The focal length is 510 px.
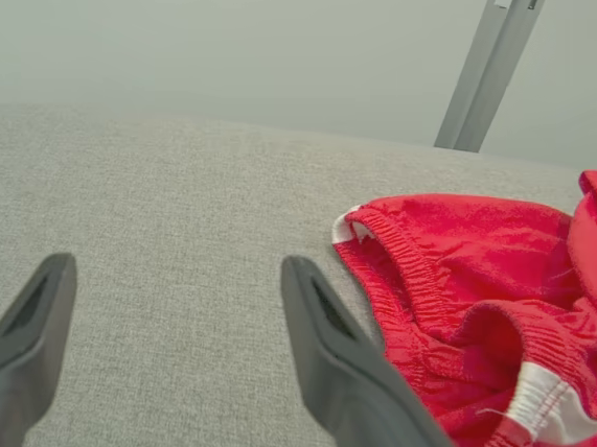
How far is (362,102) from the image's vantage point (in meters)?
0.831

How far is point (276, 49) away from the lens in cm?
77.9

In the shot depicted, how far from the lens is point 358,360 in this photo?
0.082 metres

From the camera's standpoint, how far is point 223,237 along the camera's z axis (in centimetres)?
32.0

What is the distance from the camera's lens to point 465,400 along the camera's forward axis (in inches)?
9.67

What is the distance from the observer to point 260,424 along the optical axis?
0.722 ft

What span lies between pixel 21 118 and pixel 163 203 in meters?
0.216

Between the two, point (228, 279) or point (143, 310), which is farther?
point (228, 279)

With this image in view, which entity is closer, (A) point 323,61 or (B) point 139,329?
(B) point 139,329

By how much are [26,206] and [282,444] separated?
0.725 ft

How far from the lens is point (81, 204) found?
0.320m

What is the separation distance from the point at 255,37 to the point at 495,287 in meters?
0.580

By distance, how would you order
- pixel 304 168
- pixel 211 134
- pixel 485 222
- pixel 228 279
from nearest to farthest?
pixel 228 279
pixel 485 222
pixel 304 168
pixel 211 134

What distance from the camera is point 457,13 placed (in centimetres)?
78.0

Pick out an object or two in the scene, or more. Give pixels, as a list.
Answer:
- garment [530,303]

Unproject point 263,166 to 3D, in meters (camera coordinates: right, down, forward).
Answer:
(-0.028, -0.046, 0.419)

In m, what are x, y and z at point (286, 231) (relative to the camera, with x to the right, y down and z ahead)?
(-0.008, 0.005, 0.340)

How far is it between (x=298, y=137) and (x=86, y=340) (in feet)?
1.052
